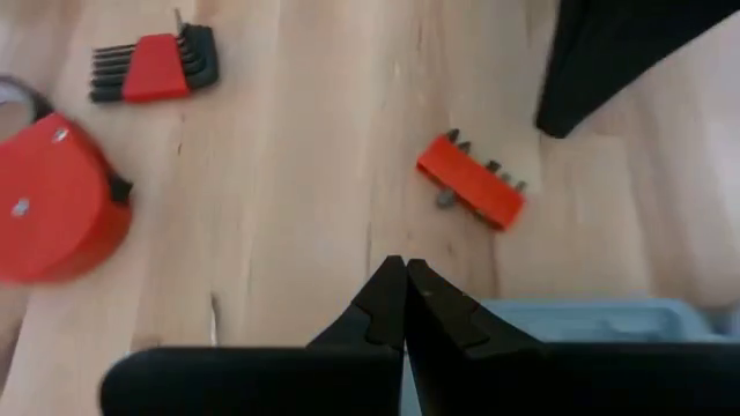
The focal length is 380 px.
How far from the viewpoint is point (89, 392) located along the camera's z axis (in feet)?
0.46

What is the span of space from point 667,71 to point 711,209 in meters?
0.07

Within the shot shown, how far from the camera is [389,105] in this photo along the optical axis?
177mm

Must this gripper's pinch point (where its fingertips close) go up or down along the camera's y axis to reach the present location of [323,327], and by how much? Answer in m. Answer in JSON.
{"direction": "down", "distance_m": 0.028}

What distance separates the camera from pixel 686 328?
133 mm

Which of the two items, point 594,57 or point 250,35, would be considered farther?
point 250,35

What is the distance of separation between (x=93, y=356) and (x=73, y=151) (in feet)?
0.26

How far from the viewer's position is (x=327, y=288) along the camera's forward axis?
0.15 metres

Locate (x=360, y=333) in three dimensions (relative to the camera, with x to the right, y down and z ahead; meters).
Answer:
(-0.002, 0.020, 0.062)

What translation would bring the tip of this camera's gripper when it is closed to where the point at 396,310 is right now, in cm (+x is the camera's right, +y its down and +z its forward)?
(-0.6, 0.0, -3.9)

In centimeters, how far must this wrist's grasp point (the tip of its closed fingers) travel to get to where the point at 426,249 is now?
5.2

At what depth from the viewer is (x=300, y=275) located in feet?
0.51

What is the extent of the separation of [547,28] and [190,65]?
178 millimetres

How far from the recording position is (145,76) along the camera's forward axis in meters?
0.17

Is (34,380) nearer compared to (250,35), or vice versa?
(34,380)

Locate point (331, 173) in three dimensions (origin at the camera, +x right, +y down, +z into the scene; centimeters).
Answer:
(-1.9, -1.7, 16.7)

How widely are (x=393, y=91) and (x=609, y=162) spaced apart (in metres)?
0.11

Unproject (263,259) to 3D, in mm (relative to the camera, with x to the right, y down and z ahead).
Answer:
(-46, 20, 156)

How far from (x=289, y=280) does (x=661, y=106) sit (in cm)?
19.7

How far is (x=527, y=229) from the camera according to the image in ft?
0.54

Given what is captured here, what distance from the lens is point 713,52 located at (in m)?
0.19

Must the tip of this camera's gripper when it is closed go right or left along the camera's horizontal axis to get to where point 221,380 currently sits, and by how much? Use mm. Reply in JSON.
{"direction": "left", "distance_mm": 24}

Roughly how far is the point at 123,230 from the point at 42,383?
63 millimetres

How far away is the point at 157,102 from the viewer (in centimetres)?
17.2
